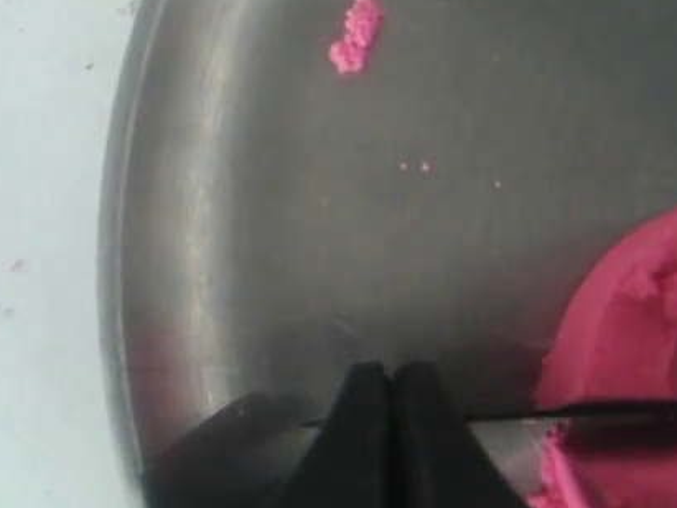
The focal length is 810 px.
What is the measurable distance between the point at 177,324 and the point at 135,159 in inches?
1.25

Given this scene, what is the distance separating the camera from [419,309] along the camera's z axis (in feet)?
0.466

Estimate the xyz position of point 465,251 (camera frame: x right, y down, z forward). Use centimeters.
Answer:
(2.3, 0.0, 14.3)

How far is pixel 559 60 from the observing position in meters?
0.147

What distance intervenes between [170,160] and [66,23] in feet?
0.129

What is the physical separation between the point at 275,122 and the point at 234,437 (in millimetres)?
56

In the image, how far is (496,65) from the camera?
148 millimetres

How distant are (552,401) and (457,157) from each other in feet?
0.152

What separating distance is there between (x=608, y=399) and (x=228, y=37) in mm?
92

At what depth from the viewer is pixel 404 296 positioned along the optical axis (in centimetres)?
14.3

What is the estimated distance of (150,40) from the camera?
0.509ft

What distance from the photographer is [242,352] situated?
14.3 cm

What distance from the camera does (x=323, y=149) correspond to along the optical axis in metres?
0.149

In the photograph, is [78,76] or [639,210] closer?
[639,210]

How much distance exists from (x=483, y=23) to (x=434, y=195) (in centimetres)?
3.4

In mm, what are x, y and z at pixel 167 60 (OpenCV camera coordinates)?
(-32, -36, 152)

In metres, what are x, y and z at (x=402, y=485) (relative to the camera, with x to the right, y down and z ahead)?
(0.007, 0.026, 0.092)

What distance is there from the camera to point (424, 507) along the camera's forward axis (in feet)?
0.264

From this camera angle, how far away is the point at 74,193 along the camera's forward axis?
0.519 ft

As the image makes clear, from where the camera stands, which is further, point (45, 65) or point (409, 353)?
point (45, 65)
